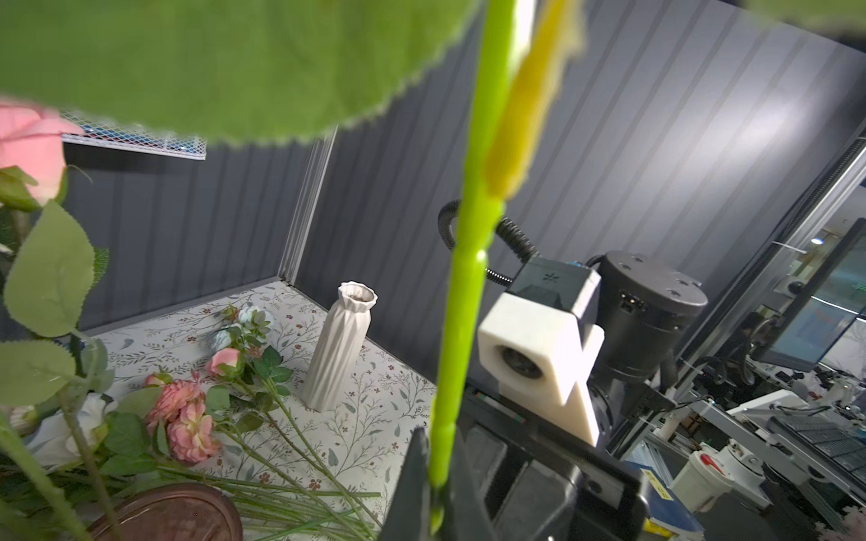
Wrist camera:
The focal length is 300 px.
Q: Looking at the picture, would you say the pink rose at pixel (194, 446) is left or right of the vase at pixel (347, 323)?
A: left
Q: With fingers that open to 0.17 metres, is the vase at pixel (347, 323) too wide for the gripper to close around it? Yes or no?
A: no
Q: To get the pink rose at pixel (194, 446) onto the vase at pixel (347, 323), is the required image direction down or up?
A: up
